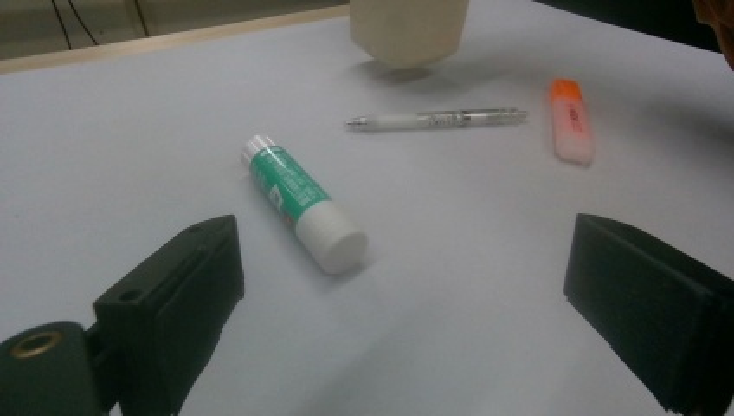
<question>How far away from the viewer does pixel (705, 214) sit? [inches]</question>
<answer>I'd say 9.3 inches.</answer>
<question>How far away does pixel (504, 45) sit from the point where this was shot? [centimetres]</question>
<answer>About 42.9 centimetres.</answer>
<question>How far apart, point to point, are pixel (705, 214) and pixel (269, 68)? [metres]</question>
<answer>Just about 0.350 metres.</answer>
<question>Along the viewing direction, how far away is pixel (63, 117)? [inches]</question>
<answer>It's roughly 10.6 inches from the lens.</answer>
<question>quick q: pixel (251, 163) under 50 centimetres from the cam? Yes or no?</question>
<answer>yes</answer>
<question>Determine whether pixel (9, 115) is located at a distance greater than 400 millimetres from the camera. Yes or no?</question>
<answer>no</answer>
